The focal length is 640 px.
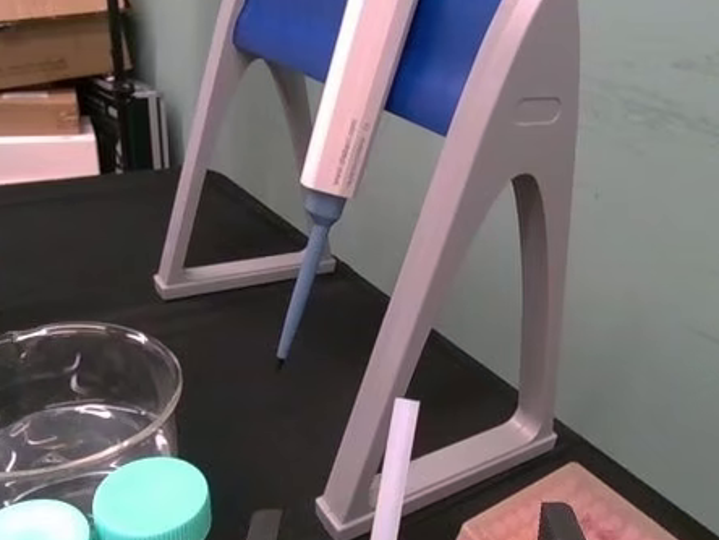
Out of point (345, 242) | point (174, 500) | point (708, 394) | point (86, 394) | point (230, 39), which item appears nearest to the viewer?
point (174, 500)

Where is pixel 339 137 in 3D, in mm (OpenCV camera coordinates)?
(-10, -64, 315)

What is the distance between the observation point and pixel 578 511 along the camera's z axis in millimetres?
292

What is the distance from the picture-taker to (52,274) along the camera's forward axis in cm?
55.8

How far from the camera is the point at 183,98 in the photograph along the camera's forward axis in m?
1.614

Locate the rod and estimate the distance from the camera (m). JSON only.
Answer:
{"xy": [386, 539], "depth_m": 0.161}

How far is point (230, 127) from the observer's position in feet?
4.725

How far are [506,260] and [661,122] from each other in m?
0.256

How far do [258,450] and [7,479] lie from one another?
20.2 centimetres

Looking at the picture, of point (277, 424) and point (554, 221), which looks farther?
point (277, 424)

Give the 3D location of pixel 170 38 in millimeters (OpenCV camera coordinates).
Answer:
(-465, -571, 1610)

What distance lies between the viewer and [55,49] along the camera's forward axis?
5.466ft

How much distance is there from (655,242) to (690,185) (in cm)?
6.9

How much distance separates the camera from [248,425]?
40.7 cm

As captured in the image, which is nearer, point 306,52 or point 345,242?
point 306,52

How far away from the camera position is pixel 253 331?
507 millimetres

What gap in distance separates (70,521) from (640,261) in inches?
24.60

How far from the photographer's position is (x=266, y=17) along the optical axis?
0.439m
